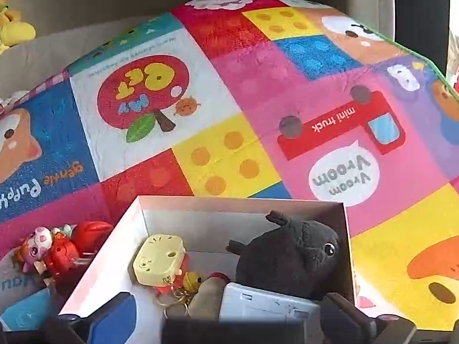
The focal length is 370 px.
### In a selfie-style mirrored version of this photo, is the cream square toy on the left side? Return JSON.
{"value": "no"}

### After turning the printed photo 180 degrees, which side of the black plush bird is the cream square toy on, right or left? Return JSON.
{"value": "right"}

